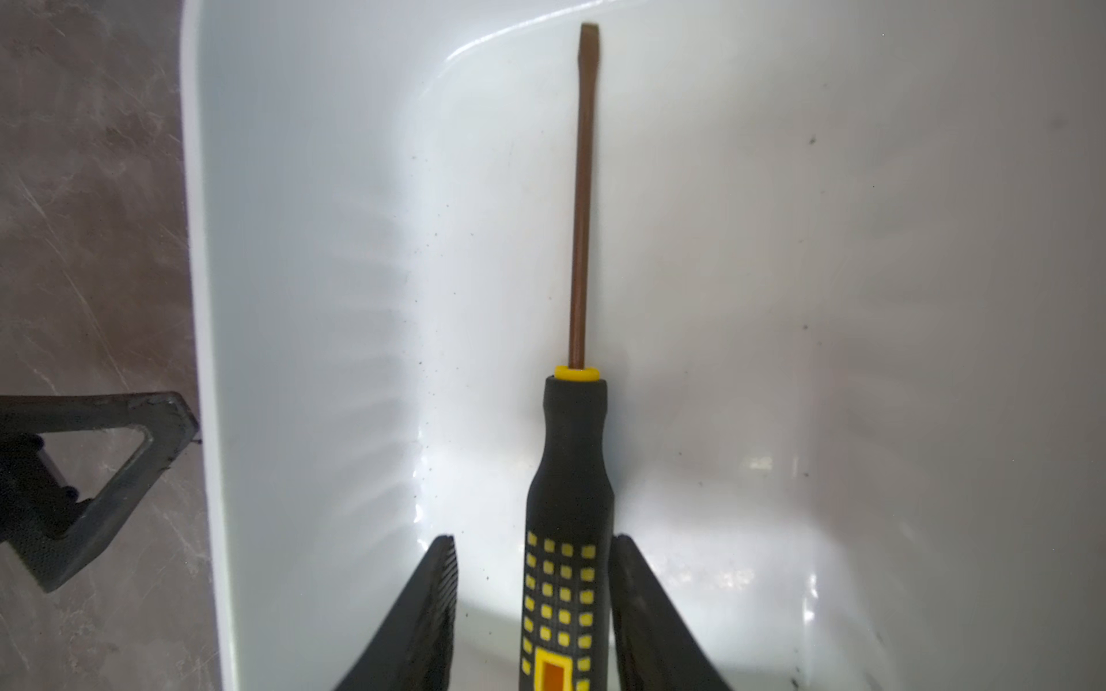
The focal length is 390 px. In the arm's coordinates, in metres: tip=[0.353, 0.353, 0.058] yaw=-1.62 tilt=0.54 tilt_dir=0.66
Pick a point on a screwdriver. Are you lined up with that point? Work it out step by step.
Screwdriver: at (570, 500)
Where the gripper would land: (556, 526)
Gap right in the image: about 0.004 m
Gap up in the image: about 0.006 m
Image right, in the arm's axes = (cos(yaw), sin(yaw)) = (cos(-1.62), sin(-1.62)) = (-0.049, -0.999)
Image up, in the arm's axes = (-sin(yaw), cos(yaw)) = (0.999, -0.049)
Move = gap right * image right + gap up * image up = 0.004 * (-0.049, -0.999) + 0.006 * (0.999, -0.049) = (0.006, -0.004) m
Target = tip + move = (0.353, 0.353) + (0.006, -0.004) = (0.359, 0.349) m
Length of the move = sqrt(0.006^2 + (-0.004)^2) = 0.007 m
Lined up (within 0.02 m)? 0.007 < 0.02, so yes
